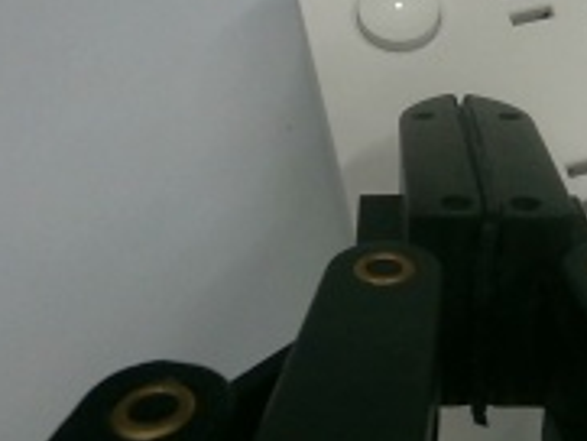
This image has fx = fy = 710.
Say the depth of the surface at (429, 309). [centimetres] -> 7.0 cm
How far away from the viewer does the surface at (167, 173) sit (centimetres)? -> 15.3 cm
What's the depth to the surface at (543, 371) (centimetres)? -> 8.1 cm
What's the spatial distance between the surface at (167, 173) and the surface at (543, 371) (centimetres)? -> 9.5 cm
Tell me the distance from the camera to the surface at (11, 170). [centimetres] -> 15.9 cm
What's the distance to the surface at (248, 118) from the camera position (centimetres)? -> 15.4 cm
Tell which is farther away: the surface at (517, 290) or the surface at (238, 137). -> the surface at (238, 137)
